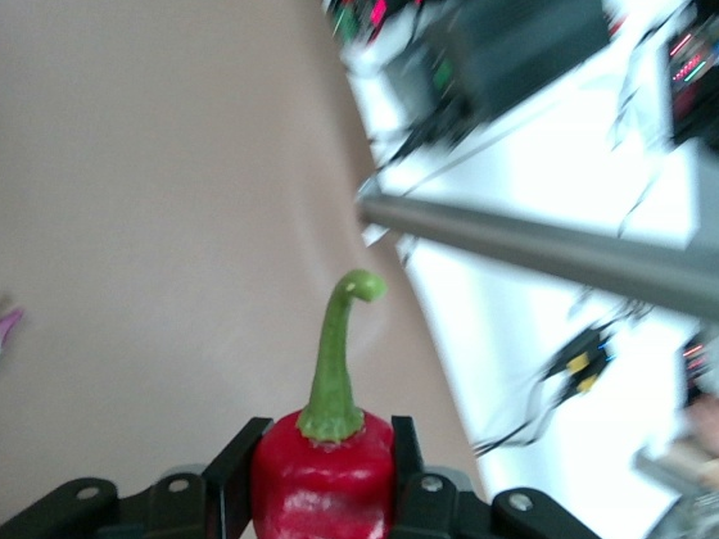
Prompt: For the log: distance between the surface at column 618, row 525 and the red chili pepper at pixel column 322, row 490, in meters? If it isn't there, say 'can't see it'.
Response: 1.157 meters

Prompt: camera to the green stem distance pls
(Unit: meters)
If it isn't there, say 'can't see it'.
Response: 0.134 meters

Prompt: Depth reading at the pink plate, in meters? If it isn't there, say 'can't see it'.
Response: can't see it

